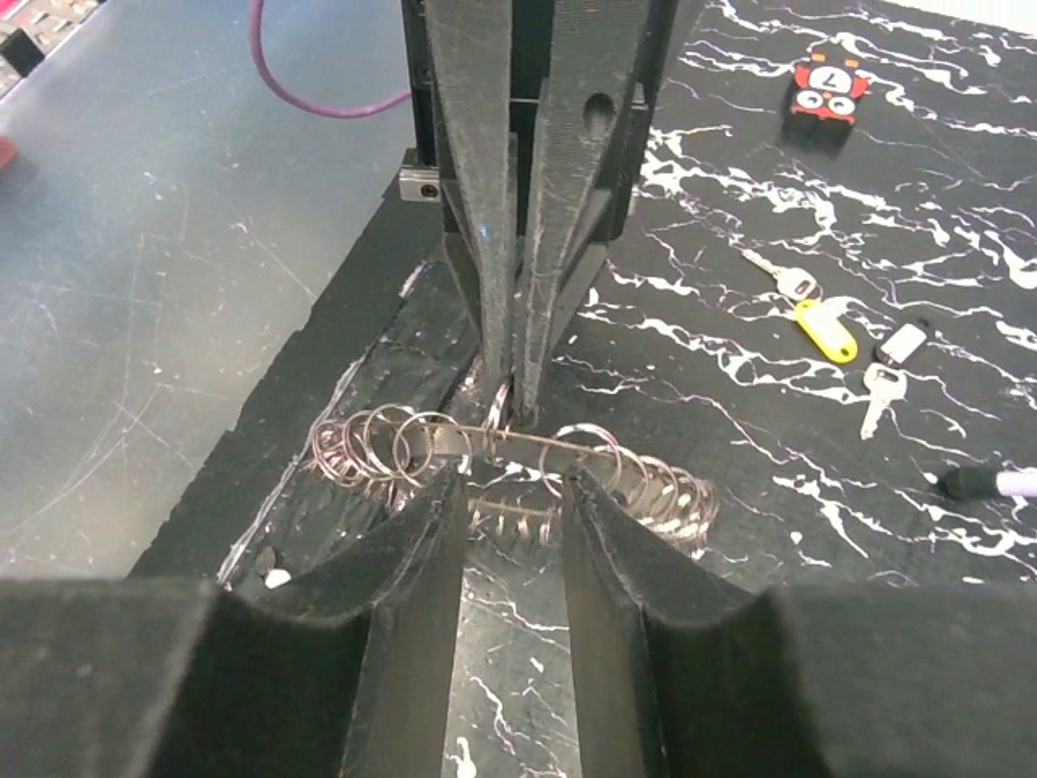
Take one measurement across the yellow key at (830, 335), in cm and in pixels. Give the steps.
Actual size ≈ 4.9 cm
Opposite edges: (802, 301), (851, 360)
Size in pixels = √((851 - 802)² + (360 - 301)²) = 77 px
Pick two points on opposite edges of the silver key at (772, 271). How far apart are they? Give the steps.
Actual size ≈ 5.1 cm
Opposite edges: (745, 258), (814, 292)
Size in pixels = √((814 - 745)² + (292 - 258)²) = 77 px
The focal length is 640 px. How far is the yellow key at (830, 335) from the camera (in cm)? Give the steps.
Depth = focal length · actual size / size in pixels = 640 · 4.9 / 77 = 40.7 cm
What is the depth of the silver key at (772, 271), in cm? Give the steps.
Depth = focal length · actual size / size in pixels = 640 · 5.1 / 77 = 42.4 cm
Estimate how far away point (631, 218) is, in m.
0.462
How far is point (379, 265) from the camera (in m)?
0.459
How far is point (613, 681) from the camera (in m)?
0.068
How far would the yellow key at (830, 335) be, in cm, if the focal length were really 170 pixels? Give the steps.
Depth = focal length · actual size / size in pixels = 170 · 4.9 / 77 = 10.8 cm
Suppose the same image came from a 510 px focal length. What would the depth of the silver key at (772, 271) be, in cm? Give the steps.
Depth = focal length · actual size / size in pixels = 510 · 5.1 / 77 = 33.8 cm
